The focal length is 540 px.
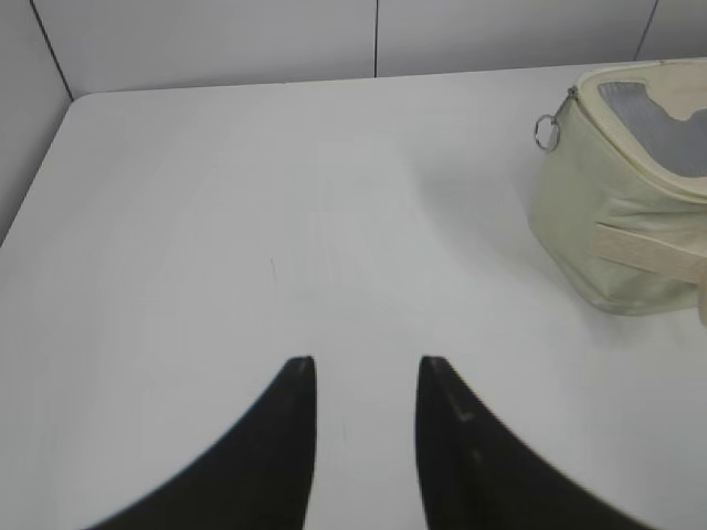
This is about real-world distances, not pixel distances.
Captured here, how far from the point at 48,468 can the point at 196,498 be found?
38.4 cm

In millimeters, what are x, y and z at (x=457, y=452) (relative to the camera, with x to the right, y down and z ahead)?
(16, 31, 81)

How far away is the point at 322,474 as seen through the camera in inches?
14.47

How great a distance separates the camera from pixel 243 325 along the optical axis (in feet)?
1.503

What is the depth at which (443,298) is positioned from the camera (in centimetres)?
47.0

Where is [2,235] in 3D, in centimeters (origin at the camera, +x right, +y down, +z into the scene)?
(-36.6, -1.2, 57.2)

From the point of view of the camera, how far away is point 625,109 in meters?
0.412

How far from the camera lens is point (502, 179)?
0.583 m

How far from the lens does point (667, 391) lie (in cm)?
40.1

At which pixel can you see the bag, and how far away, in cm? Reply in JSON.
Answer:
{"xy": [619, 209], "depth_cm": 39.1}

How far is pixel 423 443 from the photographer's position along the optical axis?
0.354ft

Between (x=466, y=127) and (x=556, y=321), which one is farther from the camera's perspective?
(x=466, y=127)

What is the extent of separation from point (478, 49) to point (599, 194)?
42.9 centimetres

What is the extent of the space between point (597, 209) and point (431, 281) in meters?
0.147

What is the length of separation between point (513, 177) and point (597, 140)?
193mm

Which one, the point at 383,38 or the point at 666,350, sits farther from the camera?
the point at 383,38

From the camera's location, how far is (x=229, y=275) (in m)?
0.499

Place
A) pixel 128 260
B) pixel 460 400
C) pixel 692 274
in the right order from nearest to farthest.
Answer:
pixel 460 400, pixel 692 274, pixel 128 260
